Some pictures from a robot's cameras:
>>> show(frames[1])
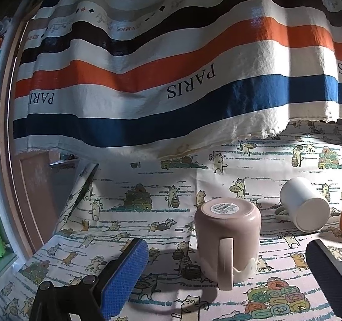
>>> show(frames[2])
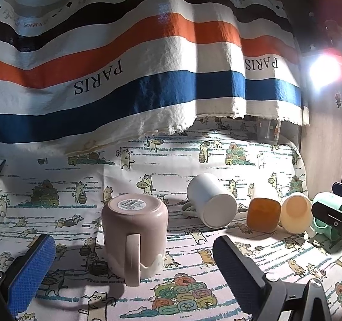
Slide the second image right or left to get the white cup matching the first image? right
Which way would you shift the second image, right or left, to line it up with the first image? right
